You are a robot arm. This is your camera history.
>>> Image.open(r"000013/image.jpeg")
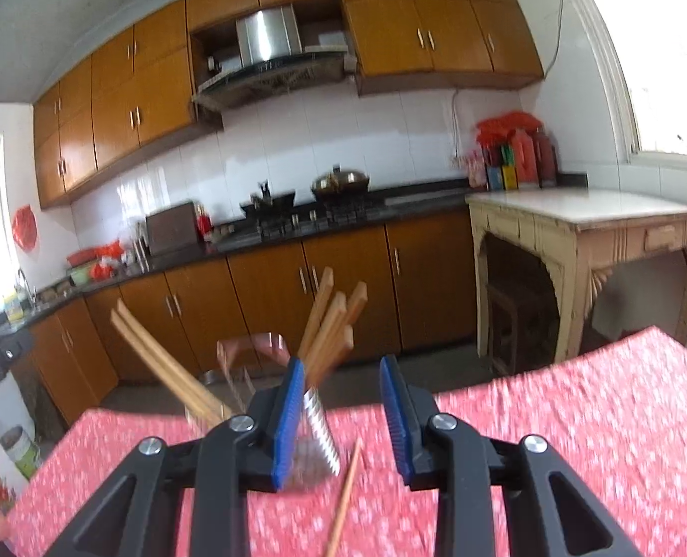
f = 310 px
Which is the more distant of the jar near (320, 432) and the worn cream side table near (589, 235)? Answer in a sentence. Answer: That would be the worn cream side table.
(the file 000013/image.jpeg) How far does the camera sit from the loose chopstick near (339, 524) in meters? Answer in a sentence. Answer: It's 0.23 m away.
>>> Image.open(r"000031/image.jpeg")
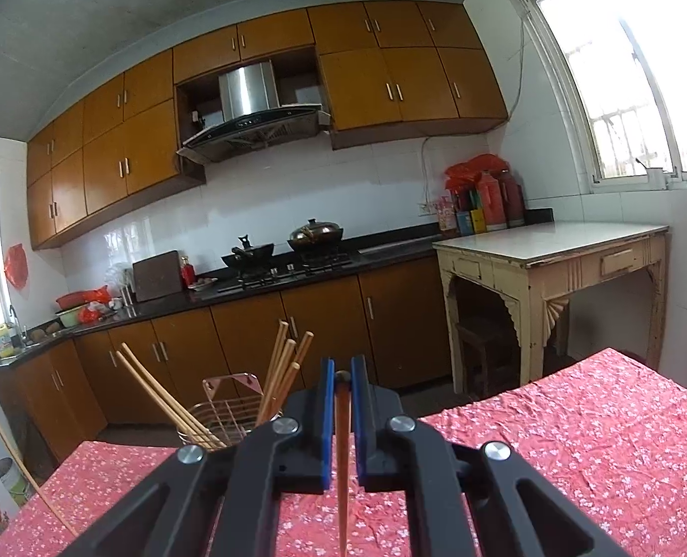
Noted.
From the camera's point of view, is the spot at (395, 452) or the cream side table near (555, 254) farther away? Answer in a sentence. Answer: I think the cream side table near (555, 254).
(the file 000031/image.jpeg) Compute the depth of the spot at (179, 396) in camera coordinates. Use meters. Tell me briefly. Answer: Somewhere near 1.46 m.
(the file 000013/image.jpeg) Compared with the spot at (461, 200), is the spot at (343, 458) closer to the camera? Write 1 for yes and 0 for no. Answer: 1
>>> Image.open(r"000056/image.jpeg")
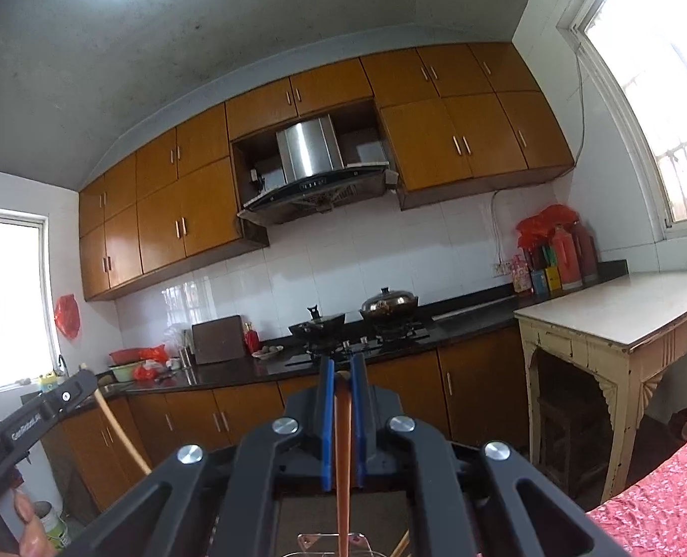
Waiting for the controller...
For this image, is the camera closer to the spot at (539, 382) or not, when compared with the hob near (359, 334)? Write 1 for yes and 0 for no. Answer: 1
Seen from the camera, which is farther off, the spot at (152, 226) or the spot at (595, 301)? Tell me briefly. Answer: The spot at (152, 226), I'd say.
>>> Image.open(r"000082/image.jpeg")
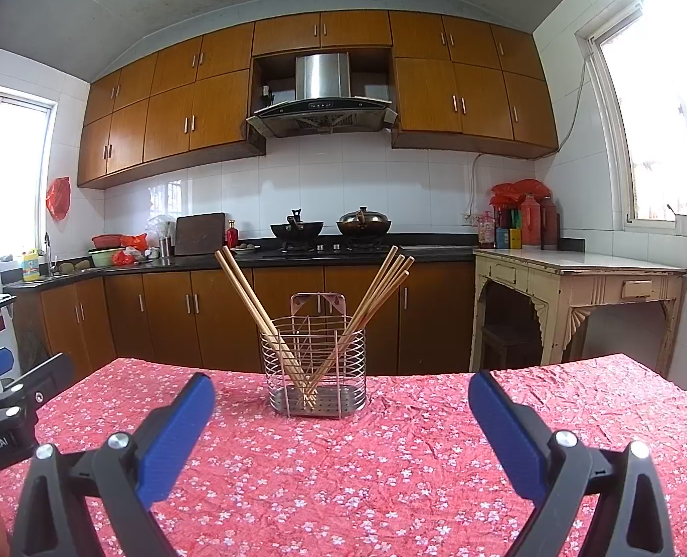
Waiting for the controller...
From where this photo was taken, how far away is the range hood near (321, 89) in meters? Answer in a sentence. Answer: I'd estimate 1.59 m.
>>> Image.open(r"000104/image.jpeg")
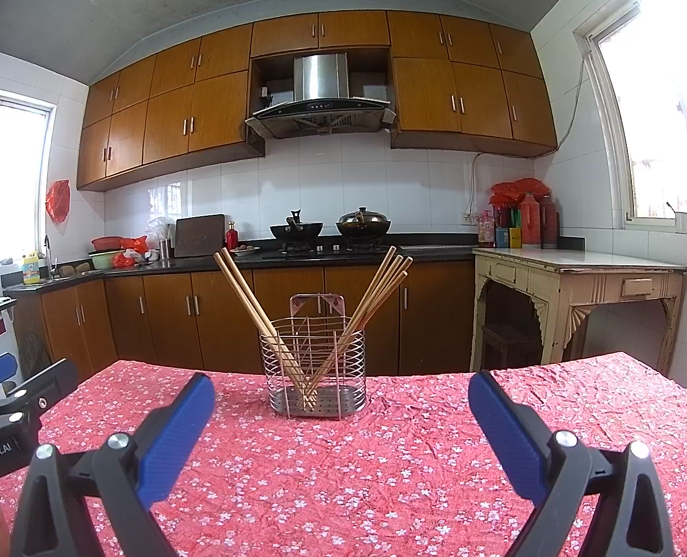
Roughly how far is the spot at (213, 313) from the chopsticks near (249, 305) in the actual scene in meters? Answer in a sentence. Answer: I'd say 1.30 m.
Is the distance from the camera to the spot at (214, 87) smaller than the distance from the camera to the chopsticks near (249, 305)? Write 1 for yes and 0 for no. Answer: 0
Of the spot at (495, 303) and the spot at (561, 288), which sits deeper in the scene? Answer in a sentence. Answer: The spot at (495, 303) lies farther out.
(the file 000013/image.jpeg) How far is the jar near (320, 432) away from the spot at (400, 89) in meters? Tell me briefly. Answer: Best guess: 1.82 m.
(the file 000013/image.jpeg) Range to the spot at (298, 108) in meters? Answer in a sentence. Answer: I'd estimate 1.64 m.
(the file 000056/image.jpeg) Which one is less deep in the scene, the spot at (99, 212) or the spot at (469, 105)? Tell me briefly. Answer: Should be the spot at (469, 105).
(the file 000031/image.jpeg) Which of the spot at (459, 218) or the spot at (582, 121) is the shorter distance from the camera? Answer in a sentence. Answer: The nearer one is the spot at (582, 121).
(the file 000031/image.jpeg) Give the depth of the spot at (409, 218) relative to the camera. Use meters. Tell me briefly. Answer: Roughly 1.93 m.
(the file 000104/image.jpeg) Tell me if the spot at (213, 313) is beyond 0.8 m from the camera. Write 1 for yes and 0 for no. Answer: 1
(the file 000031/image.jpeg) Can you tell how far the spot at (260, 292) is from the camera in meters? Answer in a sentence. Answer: Its depth is about 1.40 m.
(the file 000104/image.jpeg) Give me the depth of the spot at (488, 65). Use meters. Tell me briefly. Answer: 1.46 m or so.
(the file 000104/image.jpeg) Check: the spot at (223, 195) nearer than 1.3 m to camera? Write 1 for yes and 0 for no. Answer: 0
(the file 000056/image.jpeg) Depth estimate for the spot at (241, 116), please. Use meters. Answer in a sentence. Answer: It's about 1.61 m away.
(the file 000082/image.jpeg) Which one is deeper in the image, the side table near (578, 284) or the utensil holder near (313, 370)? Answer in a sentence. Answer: That would be the side table.
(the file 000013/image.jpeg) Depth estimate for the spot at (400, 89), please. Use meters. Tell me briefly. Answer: 1.54 m from the camera.
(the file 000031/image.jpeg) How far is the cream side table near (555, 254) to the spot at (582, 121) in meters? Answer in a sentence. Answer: The distance is about 1.09 m.
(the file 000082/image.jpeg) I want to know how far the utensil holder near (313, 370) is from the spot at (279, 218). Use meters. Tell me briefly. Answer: Roughly 1.71 m in a straight line.
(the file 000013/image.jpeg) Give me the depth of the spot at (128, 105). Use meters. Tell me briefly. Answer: Close to 1.27 m.
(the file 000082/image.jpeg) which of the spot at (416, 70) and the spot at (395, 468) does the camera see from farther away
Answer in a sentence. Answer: The spot at (416, 70) is further.
